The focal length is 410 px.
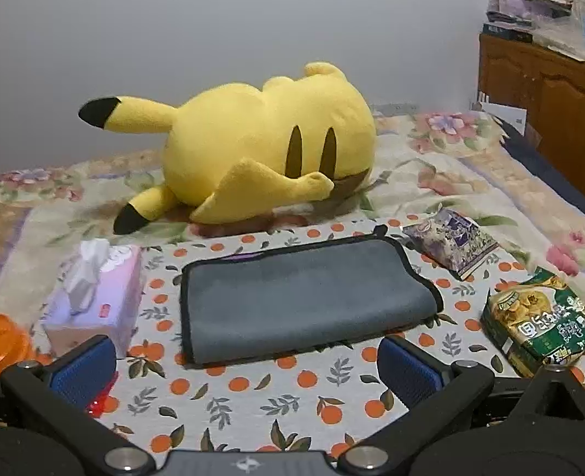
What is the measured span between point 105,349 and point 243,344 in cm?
29.9

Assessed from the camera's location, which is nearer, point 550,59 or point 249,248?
point 249,248

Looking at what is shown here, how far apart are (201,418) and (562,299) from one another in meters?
0.444

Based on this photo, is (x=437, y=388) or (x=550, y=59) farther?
(x=550, y=59)

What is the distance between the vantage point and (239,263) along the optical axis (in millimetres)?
552

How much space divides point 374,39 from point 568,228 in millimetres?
1300

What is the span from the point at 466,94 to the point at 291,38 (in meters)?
0.935

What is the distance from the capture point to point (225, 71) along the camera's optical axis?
1581mm

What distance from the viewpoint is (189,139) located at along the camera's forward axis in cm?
62.9

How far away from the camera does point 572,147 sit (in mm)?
1291

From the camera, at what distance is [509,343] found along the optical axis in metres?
0.397

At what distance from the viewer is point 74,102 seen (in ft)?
4.860

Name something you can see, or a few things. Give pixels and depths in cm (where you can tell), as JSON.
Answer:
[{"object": "grey towel", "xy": [309, 298], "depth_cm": 48.3}, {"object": "orange-dotted cloth", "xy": [246, 391], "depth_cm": 38.2}, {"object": "tissue box", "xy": [98, 292], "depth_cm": 41.9}, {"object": "yellow plush toy", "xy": [268, 161]}]

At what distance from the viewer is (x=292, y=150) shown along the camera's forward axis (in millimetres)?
674

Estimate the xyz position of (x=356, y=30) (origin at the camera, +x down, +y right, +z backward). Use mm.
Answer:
(-895, 297, -1594)

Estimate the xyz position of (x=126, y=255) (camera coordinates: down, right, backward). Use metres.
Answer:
(0.022, -0.209, -0.486)

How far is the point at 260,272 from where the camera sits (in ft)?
1.757

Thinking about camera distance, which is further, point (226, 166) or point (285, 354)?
point (226, 166)
